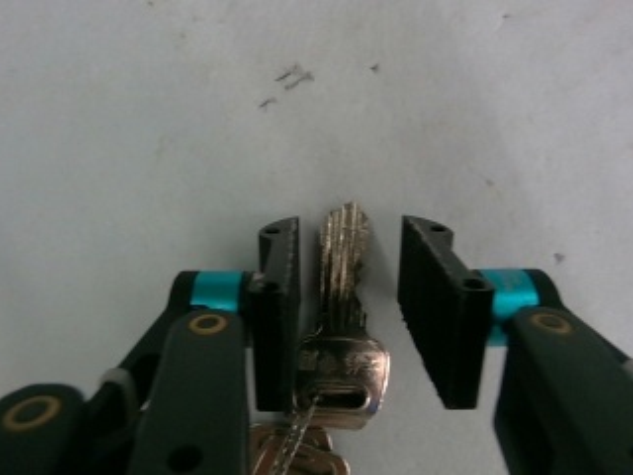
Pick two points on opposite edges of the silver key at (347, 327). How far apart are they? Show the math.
Real size: about 5.2 cm
Opposite edges: (334, 425), (364, 215)
Apparent size = sqrt((364 - 334)^2 + (425 - 215)^2) = 212 px
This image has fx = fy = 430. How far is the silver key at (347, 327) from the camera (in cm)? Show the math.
Distance from the camera = focal length * real size / apparent size = 430 * 5.2 / 212 = 10.5 cm
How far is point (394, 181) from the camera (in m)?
0.112
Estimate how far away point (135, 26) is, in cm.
11.0
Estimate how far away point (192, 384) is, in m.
0.056
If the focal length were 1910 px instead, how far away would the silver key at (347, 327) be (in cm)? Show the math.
Distance from the camera = focal length * real size / apparent size = 1910 * 5.2 / 212 = 46.8 cm
